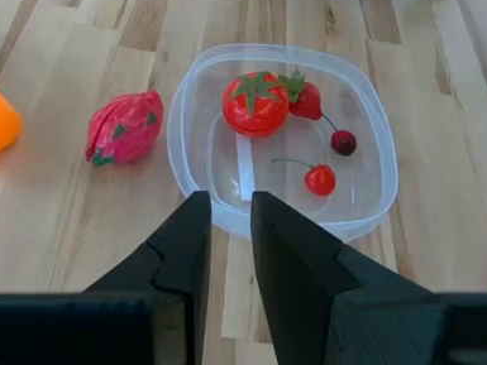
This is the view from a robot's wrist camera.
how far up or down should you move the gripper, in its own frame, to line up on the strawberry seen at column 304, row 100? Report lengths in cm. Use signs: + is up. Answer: -3.1
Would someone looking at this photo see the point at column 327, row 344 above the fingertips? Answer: no
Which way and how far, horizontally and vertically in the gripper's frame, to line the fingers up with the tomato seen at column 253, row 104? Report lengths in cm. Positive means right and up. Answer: [3.2, -2.9]
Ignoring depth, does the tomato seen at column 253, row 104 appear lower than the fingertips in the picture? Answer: no
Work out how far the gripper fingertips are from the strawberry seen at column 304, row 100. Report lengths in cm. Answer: 26.3
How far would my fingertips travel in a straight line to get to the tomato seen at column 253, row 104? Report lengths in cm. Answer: 23.3
